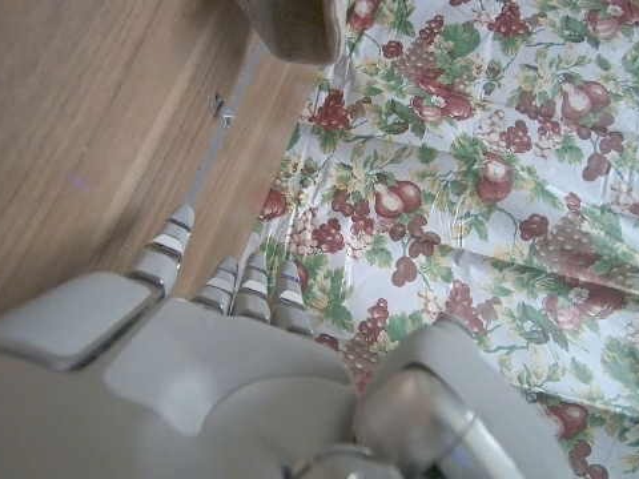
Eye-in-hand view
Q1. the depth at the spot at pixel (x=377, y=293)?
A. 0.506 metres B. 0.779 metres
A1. A. 0.506 metres

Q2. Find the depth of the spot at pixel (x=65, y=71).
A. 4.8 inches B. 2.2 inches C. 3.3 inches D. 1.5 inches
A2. A. 4.8 inches

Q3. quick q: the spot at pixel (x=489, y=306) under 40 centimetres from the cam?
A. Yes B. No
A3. B. No

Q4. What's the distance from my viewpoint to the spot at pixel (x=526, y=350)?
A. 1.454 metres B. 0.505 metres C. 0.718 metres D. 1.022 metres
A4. B. 0.505 metres

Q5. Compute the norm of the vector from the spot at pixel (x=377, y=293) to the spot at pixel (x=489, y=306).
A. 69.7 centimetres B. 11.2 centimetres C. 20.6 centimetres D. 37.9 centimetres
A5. C. 20.6 centimetres

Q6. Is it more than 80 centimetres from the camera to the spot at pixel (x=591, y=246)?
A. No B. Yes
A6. A. No

